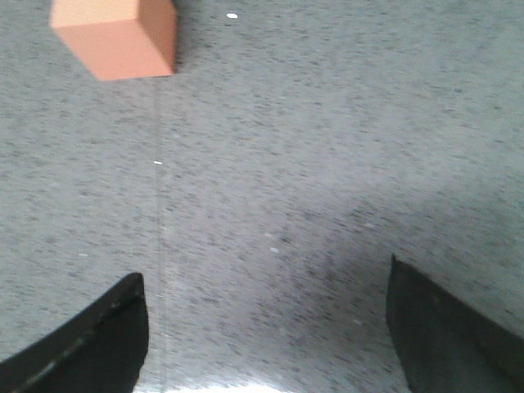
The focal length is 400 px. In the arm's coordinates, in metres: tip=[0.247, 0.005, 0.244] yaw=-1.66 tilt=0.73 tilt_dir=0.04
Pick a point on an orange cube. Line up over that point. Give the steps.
Orange cube: at (123, 38)
Going straight down, the gripper lands at: (296, 319)
Offset right in the image ≈ -0.106 m
Offset up in the image ≈ 0.181 m
Image right, in the arm's axes = (cos(yaw), sin(yaw)) = (cos(-1.66), sin(-1.66)) = (-0.089, -0.996)
Image up, in the arm's axes = (-sin(yaw), cos(yaw)) = (0.996, -0.089)
Move = offset right × image right + offset up × image up = -0.106 × (-0.089, -0.996) + 0.181 × (0.996, -0.089) = (0.190, 0.089) m
Goal = tip + move = (0.247, 0.005) + (0.190, 0.089) = (0.437, 0.094) m
Length of the move = √(0.190² + 0.089²) = 0.210 m
Already lined up (within 0.02 m)? 0.210 ≥ 0.02, so no
